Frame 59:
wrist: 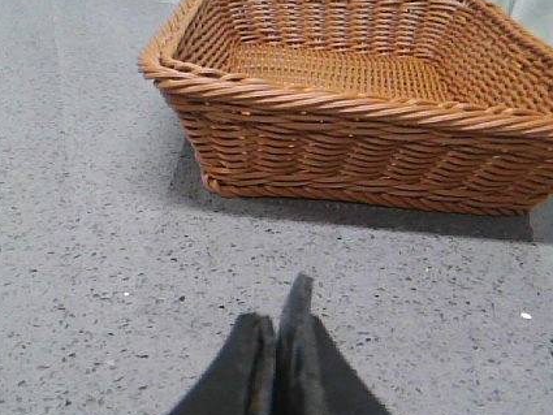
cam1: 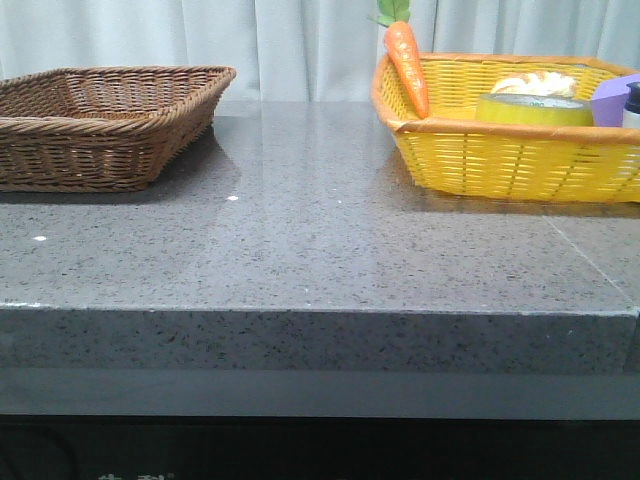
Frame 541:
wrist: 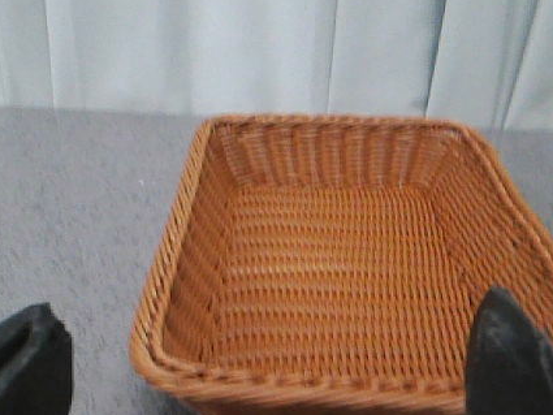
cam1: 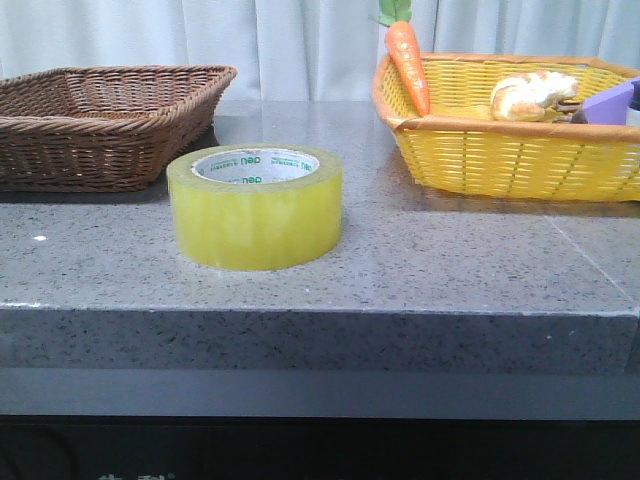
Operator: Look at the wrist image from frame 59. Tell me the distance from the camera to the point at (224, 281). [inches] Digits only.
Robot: 10.1
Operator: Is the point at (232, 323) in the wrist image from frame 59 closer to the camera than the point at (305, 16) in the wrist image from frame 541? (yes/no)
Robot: Yes
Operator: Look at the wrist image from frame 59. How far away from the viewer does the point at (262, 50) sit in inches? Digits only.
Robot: 21.9
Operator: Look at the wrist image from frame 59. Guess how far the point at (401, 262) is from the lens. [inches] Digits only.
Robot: 11.2
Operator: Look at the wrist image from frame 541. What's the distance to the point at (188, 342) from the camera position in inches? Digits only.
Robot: 13.8
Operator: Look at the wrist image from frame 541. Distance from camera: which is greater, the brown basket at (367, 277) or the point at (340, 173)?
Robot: point at (340, 173)
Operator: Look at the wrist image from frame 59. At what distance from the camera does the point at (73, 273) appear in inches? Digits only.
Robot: 9.9
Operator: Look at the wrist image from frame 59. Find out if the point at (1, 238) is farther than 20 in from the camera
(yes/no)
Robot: No
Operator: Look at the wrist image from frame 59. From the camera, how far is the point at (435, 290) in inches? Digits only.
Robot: 10.6
